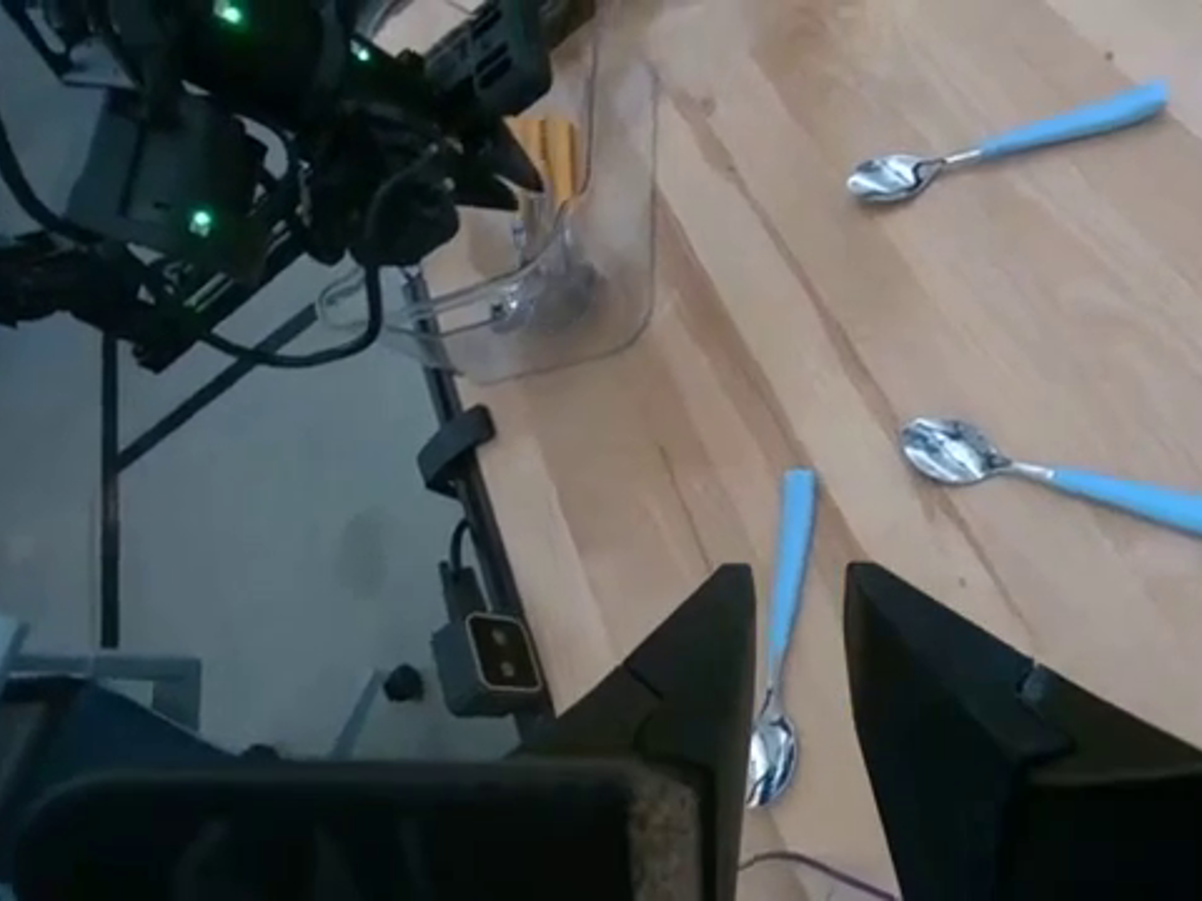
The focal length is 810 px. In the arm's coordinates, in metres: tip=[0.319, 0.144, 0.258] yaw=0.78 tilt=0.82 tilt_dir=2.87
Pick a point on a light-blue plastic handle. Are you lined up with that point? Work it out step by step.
Light-blue plastic handle: pixel (1128, 108)
Spot straight below the gripper: (1047, 689)
Offset right in the picture ≈ 0.071 m
Offset up in the picture ≈ 0.268 m
Picture right, in the arm's axes = (cos(yaw), sin(yaw)) = (cos(0.78), sin(0.78)) = (0.711, 0.703)
Picture up, in the arm's axes = (-sin(yaw), cos(yaw)) = (-0.703, 0.711)
Move = offset right * picture right + offset up * picture up = 0.071 * (0.711, 0.703) + 0.268 * (-0.703, 0.711) = (-0.138, 0.240) m
New position = tip + move = (0.319, 0.144) + (-0.138, 0.240) = (0.181, 0.384) m
Length of the move = sqrt((-0.138)^2 + 0.240^2) = 0.277 m
Lined up (within 0.02 m)? 0.277 >= 0.02, so no
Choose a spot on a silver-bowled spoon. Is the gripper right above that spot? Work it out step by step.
Silver-bowled spoon: pixel (890, 176)
Spot straight below the gripper: (1047, 689)
Offset right in the picture ≈ -0.045 m
Offset up in the picture ≈ 0.264 m
Picture right, in the arm's axes = (cos(yaw), sin(yaw)) = (cos(0.78), sin(0.78)) = (0.711, 0.703)
Picture up, in the arm's axes = (-sin(yaw), cos(yaw)) = (-0.703, 0.711)
Move = offset right * picture right + offset up * picture up = -0.045 * (0.711, 0.703) + 0.264 * (-0.703, 0.711) = (-0.218, 0.156) m
New position = tip + move = (0.319, 0.144) + (-0.218, 0.156) = (0.101, 0.300) m
Length of the move = sqrt((-0.218)^2 + 0.156^2) = 0.268 m
Lined up (within 0.02 m)? 0.268 >= 0.02, so no
